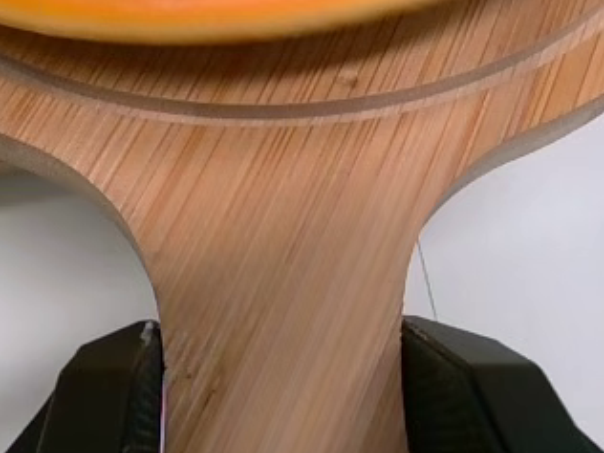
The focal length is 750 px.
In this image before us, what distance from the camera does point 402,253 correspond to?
10.4 cm

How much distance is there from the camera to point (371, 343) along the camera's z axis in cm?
9.7

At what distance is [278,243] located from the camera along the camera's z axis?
0.340 ft

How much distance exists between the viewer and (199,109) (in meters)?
0.110

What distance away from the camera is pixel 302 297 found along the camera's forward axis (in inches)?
3.95

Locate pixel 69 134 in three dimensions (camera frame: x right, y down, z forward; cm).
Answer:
(-3.5, -1.4, 11.0)

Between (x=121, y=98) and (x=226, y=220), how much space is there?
0.025 m

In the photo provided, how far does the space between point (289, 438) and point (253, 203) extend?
0.110 ft

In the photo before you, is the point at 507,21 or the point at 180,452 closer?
the point at 180,452

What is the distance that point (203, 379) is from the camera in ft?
0.306

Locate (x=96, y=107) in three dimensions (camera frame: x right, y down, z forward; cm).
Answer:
(-3.1, -1.8, 11.0)

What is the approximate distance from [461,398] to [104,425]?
3.5 cm

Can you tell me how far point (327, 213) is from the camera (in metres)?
0.106

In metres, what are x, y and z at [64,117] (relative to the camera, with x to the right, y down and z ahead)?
(-0.036, -0.016, 0.110)

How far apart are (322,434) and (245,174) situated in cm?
3.8

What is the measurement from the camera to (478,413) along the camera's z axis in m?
0.071

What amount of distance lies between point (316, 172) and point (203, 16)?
27mm

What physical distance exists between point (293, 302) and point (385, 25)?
0.046m

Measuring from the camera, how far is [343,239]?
4.11 inches
